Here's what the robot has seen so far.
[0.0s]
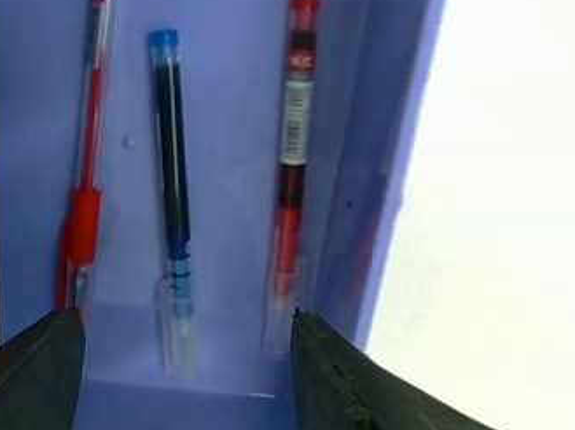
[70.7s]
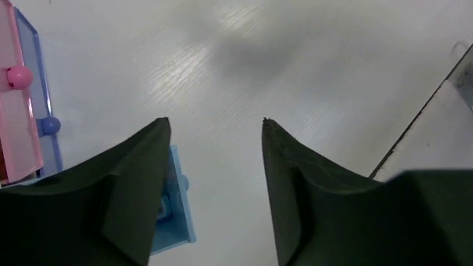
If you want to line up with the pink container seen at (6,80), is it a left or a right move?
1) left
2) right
1) left
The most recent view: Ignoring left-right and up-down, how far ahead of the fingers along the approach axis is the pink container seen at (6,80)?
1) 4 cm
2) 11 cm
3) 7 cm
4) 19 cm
3) 7 cm
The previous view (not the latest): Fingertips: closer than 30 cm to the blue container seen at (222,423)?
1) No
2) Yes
2) Yes
